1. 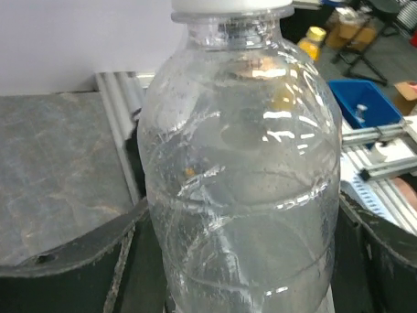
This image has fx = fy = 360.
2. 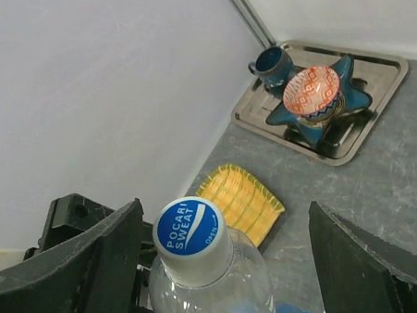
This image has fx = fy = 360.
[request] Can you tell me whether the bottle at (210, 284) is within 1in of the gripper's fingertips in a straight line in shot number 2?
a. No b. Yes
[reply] a
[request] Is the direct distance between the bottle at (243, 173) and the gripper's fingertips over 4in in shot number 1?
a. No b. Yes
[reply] a
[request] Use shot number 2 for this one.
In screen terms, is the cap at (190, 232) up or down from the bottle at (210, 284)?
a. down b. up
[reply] b
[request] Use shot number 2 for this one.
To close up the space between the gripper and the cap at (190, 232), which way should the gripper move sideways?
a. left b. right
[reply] a
